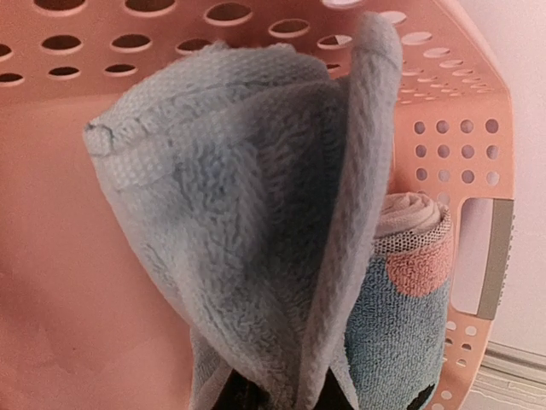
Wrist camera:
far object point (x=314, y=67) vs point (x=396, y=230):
point (x=396, y=230)
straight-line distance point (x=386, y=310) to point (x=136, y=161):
0.101 meters
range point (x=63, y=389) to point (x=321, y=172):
0.123 meters
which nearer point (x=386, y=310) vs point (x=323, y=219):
point (x=323, y=219)
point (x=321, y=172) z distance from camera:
0.061 meters
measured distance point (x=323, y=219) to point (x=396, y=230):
0.052 meters
